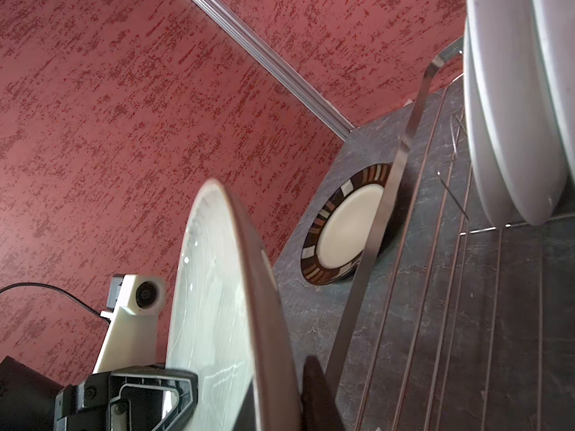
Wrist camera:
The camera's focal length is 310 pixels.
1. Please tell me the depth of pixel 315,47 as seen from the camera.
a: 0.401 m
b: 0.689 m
b
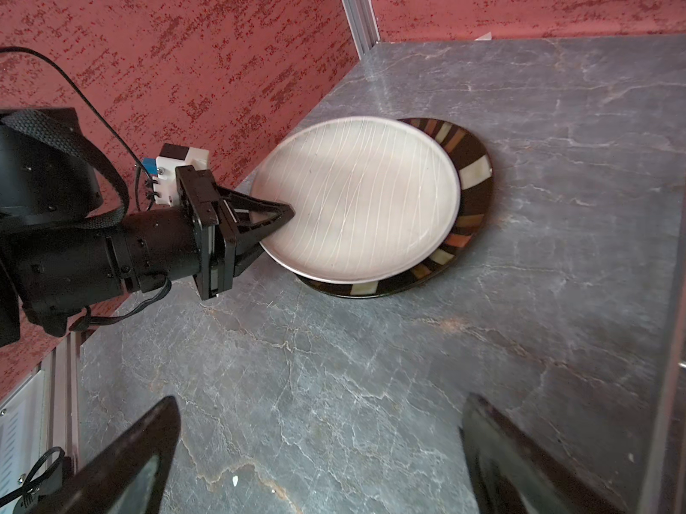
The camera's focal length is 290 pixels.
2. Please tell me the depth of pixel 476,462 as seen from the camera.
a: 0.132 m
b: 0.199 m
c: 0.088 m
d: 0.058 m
c
